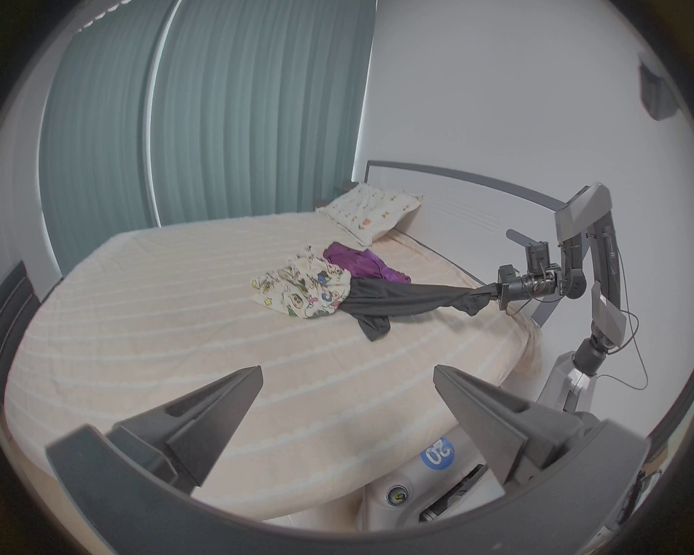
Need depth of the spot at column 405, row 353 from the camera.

~41.7cm

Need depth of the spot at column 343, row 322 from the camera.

~48.6cm

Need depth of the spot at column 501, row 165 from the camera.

~55.1cm

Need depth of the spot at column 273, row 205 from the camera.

~153.7cm

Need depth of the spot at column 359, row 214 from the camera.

~109.2cm

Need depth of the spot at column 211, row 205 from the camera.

~130.2cm

